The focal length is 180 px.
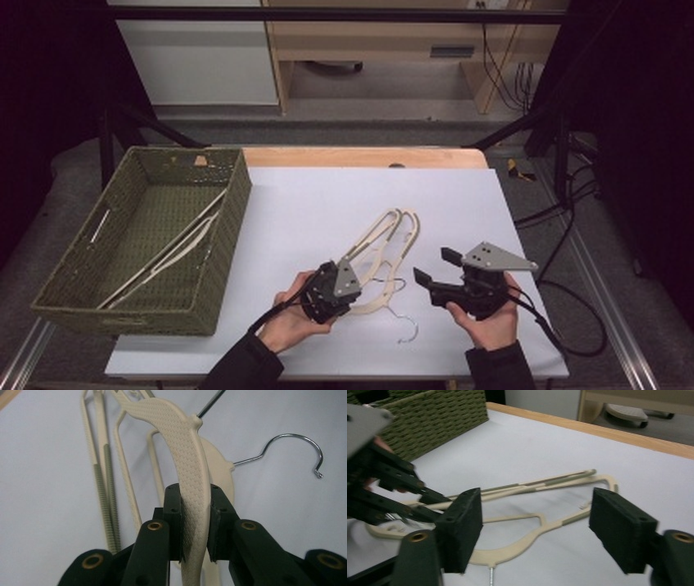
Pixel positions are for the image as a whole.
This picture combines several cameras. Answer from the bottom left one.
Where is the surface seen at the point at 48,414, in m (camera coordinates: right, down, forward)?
(-0.185, -0.110, 0.260)

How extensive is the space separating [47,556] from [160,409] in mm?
178

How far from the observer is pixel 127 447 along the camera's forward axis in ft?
0.672

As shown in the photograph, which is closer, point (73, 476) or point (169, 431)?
point (169, 431)

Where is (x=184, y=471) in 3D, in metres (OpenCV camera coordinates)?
(0.005, -0.008, 0.087)

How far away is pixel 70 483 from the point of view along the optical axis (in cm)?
20.2

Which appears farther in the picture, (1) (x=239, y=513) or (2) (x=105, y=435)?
(2) (x=105, y=435)

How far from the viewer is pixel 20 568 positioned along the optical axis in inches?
6.82

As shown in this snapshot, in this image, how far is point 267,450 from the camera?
0.551 ft

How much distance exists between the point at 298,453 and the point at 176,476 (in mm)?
114

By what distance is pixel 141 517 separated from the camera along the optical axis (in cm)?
16.9

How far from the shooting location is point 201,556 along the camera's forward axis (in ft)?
0.271

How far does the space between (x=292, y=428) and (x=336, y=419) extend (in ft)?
0.122

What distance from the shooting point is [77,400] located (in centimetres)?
25.9

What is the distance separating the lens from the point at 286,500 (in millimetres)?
147

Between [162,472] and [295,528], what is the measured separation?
0.409 ft

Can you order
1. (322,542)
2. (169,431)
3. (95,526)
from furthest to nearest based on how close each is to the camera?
(95,526) → (322,542) → (169,431)
